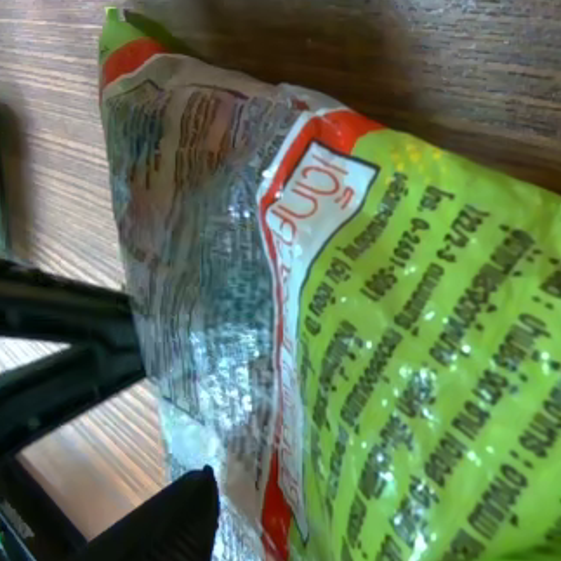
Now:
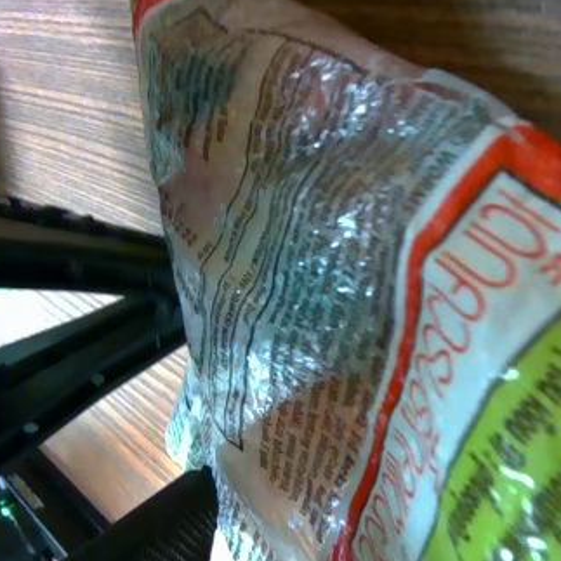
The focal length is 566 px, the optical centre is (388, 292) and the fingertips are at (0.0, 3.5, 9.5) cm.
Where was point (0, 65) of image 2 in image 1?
[34, 115]
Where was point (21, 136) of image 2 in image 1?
[47, 181]
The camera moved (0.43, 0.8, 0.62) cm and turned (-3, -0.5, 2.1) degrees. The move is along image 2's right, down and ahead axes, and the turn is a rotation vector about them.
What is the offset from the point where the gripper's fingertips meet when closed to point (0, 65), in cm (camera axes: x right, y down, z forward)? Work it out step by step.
In image 1: (34, 115)
Lens distortion: small
Without the rotation = (34, 115) rotated by (3, 0.5, -2.1) degrees = (28, 96)
Parallax in y = 96 − 65 = 31 px
Pixels from centre = 96 − 292 = -196 px
Depth = (focal length × move down − pixels from centre × move ahead) / parallax = (566 × 0.8 − (-196) × 0.62) / 31 = (452.8 − (-121.52)) / 31 = 574.32 / 31 = 18.5 cm
Right of the camera ≈ -12.9 cm
Down from the camera ≈ -7.5 cm
From the fingertips = (right, down, depth) − fingertips = (-12.9, -7.5, 18.5) − (0.0, 3.5, 9.5) = (-12.9, -11.0, 9.0) cm
Between the fingers? no
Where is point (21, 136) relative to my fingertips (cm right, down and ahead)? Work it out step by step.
In image 1: (47, 181)
Lens distortion: small
Without the rotation = (47, 181) rotated by (3, 0.5, -2.1) degrees = (46, 163)
Parallax in y = 163 − 136 = 27 px
Pixels from centre = 163 − 292 = -129 px
Depth = (focal length × move down − pixels from centre × move ahead) / parallax = (566 × 0.8 − (-129) × 0.62) / 27 = (452.8 − (-79.98)) / 27 = 532.78 / 27 = 19.7 cm
Right of the camera = (x − centre x) × depth / focal length = (21 − 388) × 19.7 / 566 = -12.8 cm
Down from the camera = (y − centre y) × depth / focal length = (136 − 292) × 19.7 / 566 = -5.4 cm
From the fingertips = (right, down, depth) − fingertips = (-12.8, -5.4, 19.7) − (0.0, 3.5, 9.5) = (-12.8, -8.9, 10.2) cm
Between the fingers? no
